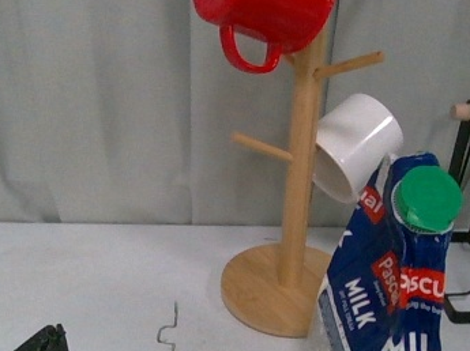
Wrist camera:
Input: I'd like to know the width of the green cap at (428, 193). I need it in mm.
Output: About 30 millimeters, judging by the image.
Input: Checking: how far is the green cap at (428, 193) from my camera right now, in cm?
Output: Roughly 25.3 centimeters from the viewpoint.
